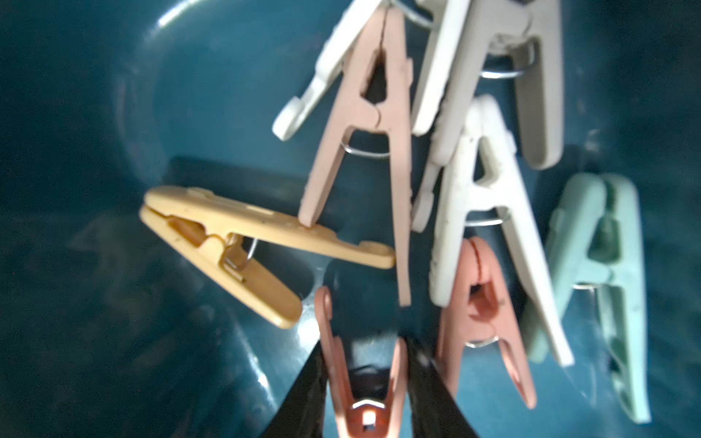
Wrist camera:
depth from camera for the salmon clothespin at (x=334, y=360) 3.3 inches
Depth-wise, pixel (x=400, y=67) or pixel (x=372, y=417): which comes first? pixel (x=400, y=67)
depth of pixel (x=173, y=108) 3.0 inches
Depth reading at pixel (x=194, y=368)? 3.3 inches
what is distance of pixel (x=301, y=83) to the camera 2.9 inches
What is the distance between the camera and pixel (x=612, y=334)? 3.1 inches
How far does the camera sit from pixel (x=85, y=172)? 2.7 inches
